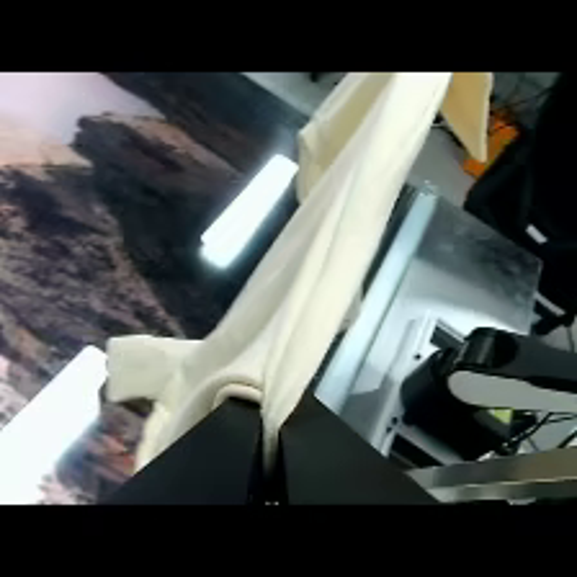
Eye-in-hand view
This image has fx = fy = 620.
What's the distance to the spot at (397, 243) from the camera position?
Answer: 111.6 centimeters.
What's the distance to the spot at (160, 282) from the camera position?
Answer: 81.9 centimeters.
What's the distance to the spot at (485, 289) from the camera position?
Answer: 114.1 centimeters.
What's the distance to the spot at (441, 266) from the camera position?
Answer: 113.1 centimeters.
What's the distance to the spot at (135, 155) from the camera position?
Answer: 94.2 centimeters.
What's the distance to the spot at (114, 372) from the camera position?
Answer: 70.7 centimeters.
